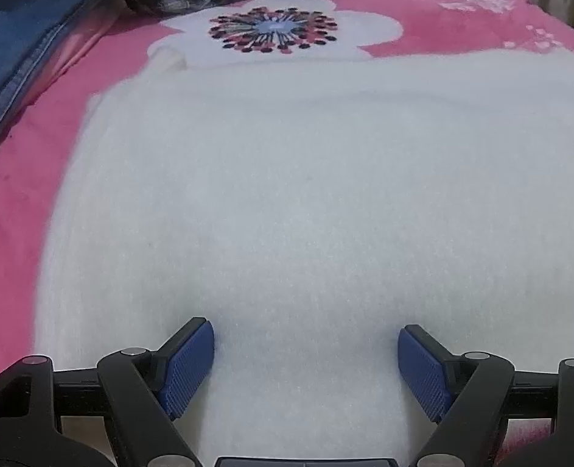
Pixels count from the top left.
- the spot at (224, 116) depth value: 0.234 meters
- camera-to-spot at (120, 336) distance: 0.138 meters
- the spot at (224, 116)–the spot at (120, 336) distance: 0.136 meters
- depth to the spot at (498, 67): 0.319 meters
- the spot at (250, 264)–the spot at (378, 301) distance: 0.048 meters
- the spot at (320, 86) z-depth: 0.275 meters
